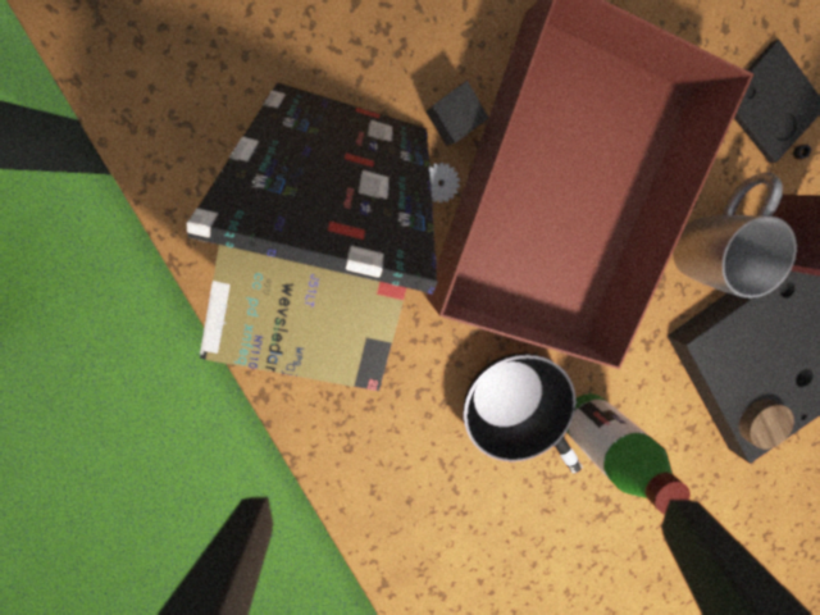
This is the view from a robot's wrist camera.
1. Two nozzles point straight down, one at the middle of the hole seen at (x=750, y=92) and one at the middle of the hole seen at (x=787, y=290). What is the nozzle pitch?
approximately 0.191 m
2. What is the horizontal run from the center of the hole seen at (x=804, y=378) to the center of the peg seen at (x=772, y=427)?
approximately 0.063 m
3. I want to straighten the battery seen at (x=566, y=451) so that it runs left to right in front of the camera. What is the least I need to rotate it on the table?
approximately 57 degrees
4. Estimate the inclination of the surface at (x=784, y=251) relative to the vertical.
approximately 0 degrees
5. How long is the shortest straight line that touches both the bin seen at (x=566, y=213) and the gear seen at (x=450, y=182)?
approximately 0.007 m
